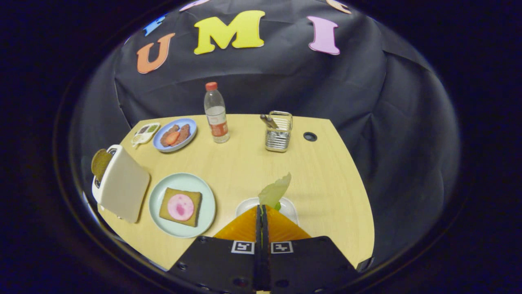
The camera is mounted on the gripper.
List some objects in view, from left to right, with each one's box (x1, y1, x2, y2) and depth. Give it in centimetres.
1. light green plate: [149, 173, 216, 238]; 30.6 cm
2. blue plate: [153, 118, 197, 153]; 50.1 cm
3. pink ham slice: [167, 194, 194, 221]; 23.4 cm
4. brown meat piece: [172, 124, 190, 146]; 46.1 cm
5. clear plastic bottle: [204, 82, 230, 143]; 33.1 cm
6. white plate: [235, 197, 299, 226]; 27.4 cm
7. metal wire basket: [265, 111, 292, 152]; 41.4 cm

